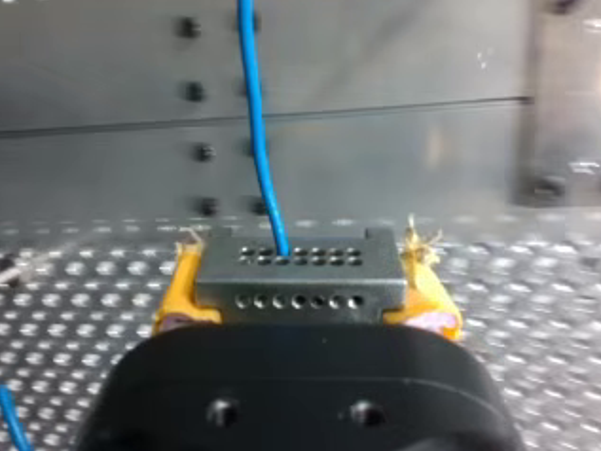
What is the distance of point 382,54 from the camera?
0.890ft

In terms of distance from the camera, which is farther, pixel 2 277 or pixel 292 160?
pixel 2 277

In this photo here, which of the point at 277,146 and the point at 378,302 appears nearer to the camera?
the point at 378,302

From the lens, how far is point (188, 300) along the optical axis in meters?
0.121

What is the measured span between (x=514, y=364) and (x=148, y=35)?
0.256 meters

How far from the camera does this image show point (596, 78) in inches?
9.97

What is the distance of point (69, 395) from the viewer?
0.366m

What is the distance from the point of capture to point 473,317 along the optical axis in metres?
0.299

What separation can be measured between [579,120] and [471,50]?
5.8cm

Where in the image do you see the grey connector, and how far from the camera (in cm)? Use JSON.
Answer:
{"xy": [296, 273], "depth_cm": 11.8}

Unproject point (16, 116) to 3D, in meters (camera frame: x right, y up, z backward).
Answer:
(-0.159, 0.061, -0.319)

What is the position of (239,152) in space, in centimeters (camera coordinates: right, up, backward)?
(-3.2, 3.8, -29.9)

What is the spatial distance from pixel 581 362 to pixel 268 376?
0.879 ft

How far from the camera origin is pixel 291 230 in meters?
0.305

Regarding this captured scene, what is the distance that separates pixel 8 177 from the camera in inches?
13.03

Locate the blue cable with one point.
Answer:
(258, 120)

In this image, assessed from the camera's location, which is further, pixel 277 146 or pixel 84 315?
pixel 84 315

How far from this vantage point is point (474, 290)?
294 millimetres

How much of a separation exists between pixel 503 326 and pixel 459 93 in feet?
0.401
